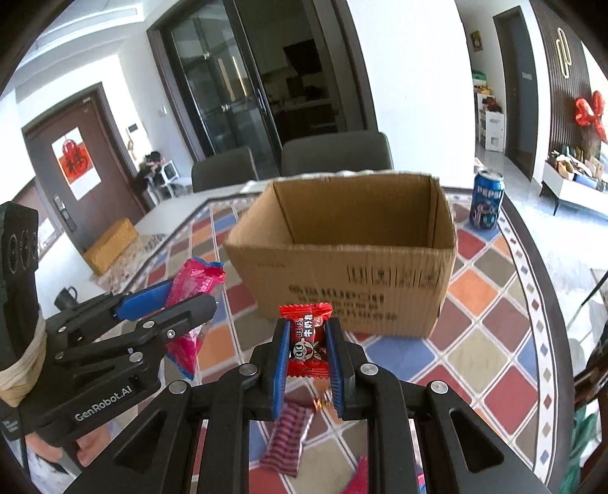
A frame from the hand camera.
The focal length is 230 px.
Query: Estimate the camera's range to the blue Pepsi can at (487, 201). Reply in plain English.
Result: The blue Pepsi can at (487, 201) has a depth from the camera of 31.2 cm.
Query: The surface at (319, 89) or the small red candy at (308, 342): which one is farther away from the camera? Reply in plain English.
Result: Checking the surface at (319, 89) against the small red candy at (308, 342), the farther from the camera turns out to be the surface at (319, 89).
Query: Work out whether the surface at (440, 369) or the surface at (388, 176) is the more distant one. Reply in plain English.
Result: Measured from the camera, the farther of the surface at (440, 369) and the surface at (388, 176) is the surface at (388, 176).
Query: How far from the surface at (319, 89) is the blue Pepsi can at (487, 201)? Reply in plain English.
Result: The straight-line distance between the blue Pepsi can at (487, 201) and the surface at (319, 89) is 340.0 cm.
Query: Give the 3D distance separating the surface at (388, 176) and the surface at (128, 122). Reply in plain English.
Result: The distance separating the surface at (388, 176) and the surface at (128, 122) is roughly 251.2 cm.
